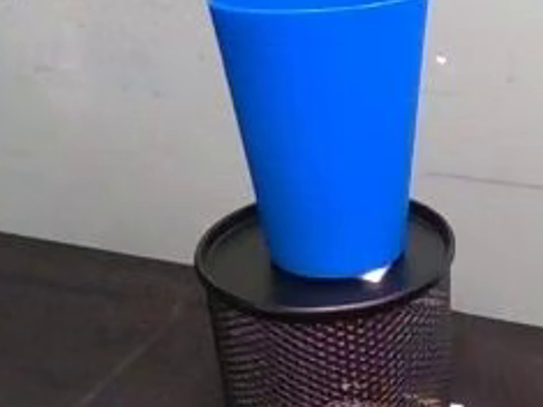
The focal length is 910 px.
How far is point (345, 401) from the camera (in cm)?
28.1
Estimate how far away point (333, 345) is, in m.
0.27
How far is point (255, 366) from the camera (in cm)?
28.1
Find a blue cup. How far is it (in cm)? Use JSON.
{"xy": [317, 116], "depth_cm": 24.7}
